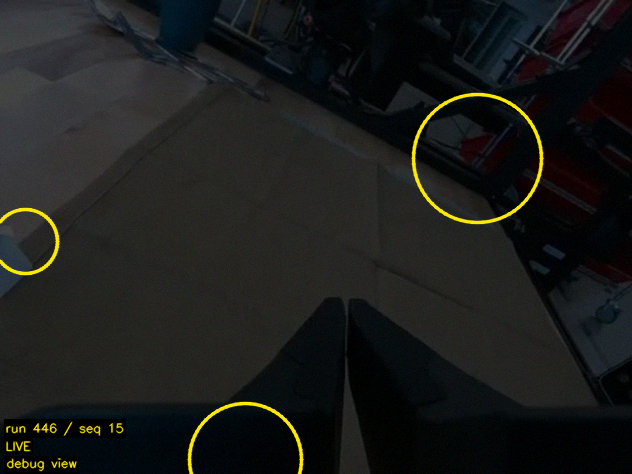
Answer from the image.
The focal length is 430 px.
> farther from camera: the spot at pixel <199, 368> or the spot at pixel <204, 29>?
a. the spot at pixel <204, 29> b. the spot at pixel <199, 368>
a
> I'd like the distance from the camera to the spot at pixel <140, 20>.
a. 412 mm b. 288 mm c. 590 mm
c
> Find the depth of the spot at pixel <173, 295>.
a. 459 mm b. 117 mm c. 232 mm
c
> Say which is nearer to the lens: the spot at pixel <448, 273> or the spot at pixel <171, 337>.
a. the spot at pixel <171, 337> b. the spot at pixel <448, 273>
a
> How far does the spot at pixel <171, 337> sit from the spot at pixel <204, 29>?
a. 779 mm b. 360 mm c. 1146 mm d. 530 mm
d
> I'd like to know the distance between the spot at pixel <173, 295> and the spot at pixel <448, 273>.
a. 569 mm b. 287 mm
b
